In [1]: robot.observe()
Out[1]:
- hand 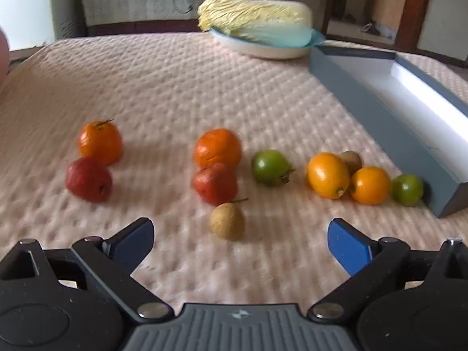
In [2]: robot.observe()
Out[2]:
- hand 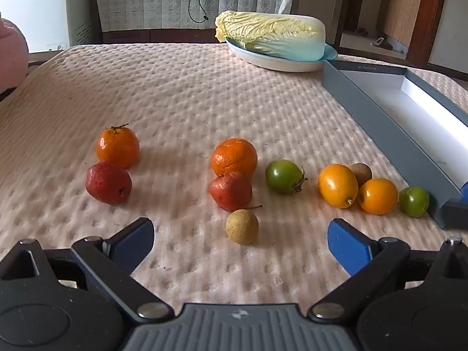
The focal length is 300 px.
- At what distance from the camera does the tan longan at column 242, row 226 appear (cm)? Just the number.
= 19.5
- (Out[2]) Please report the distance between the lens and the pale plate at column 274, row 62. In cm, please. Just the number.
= 44.8
